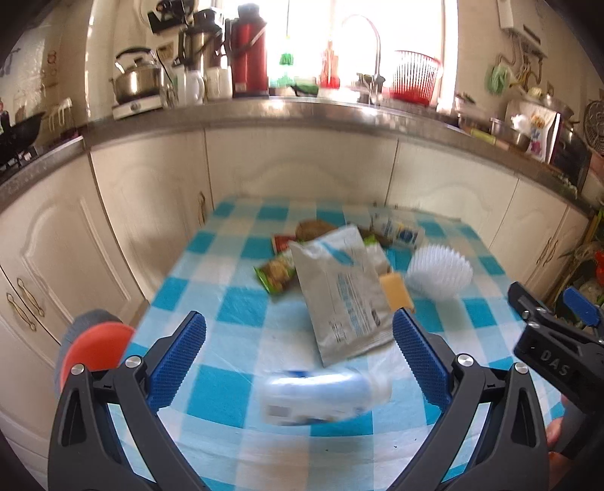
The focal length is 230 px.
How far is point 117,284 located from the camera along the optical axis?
2.115 feet

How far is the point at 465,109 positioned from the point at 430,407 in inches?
38.59

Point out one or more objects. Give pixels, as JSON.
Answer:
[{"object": "red thermos", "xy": [248, 49]}, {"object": "steel kettle", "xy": [136, 76]}]

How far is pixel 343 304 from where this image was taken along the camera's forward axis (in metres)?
0.236

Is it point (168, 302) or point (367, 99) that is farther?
point (367, 99)

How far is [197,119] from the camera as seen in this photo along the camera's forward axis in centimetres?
38.3

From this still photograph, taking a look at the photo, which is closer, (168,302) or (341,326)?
(341,326)

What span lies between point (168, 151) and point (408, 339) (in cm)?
56.4

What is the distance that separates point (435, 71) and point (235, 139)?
2.800 ft

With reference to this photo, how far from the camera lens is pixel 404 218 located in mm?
466

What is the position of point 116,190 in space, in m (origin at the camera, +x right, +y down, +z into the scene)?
(-0.529, -0.166, 0.507)

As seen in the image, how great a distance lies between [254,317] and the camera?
0.252 m

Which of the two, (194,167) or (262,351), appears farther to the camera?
(194,167)

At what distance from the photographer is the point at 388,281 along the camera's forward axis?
10.85 inches

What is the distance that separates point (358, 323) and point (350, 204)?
0.326m

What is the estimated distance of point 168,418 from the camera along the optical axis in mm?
143

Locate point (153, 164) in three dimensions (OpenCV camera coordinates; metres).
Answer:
(-0.357, -0.203, 0.465)

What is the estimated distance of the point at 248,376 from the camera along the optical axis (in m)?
0.194
